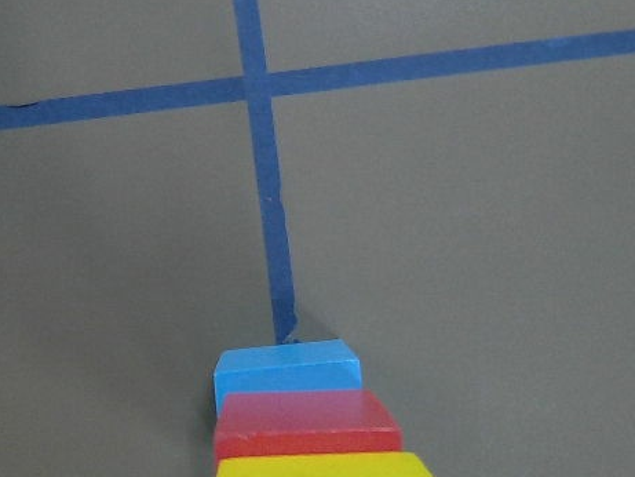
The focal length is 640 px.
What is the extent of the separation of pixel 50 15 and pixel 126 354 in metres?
0.142

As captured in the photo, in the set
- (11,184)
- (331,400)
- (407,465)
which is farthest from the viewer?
(11,184)

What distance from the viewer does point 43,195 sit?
257 mm

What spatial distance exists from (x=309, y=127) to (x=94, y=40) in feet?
0.310

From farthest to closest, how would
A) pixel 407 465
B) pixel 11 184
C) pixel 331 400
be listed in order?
1. pixel 11 184
2. pixel 331 400
3. pixel 407 465

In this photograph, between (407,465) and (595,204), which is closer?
(407,465)

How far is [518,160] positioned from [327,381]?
0.419 ft

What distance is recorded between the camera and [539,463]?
27.2cm

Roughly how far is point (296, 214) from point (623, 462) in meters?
0.174

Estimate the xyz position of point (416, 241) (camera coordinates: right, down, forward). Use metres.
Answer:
(0.041, 0.002, 0.269)

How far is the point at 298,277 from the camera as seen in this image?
0.265m

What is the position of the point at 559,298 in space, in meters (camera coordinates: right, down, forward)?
(0.102, 0.025, 0.274)

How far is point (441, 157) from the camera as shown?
0.887 feet

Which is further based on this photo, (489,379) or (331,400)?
(489,379)

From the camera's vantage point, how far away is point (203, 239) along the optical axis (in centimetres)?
26.2

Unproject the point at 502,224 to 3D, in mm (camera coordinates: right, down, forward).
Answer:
(77, -6, 272)

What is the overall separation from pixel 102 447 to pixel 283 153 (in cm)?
14.2

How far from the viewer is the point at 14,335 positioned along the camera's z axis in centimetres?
25.5

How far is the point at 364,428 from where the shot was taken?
0.176 metres

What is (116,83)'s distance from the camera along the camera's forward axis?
0.852 ft

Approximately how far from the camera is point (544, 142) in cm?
27.4

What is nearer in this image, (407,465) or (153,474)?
(407,465)

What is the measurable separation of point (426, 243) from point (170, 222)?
0.107 m
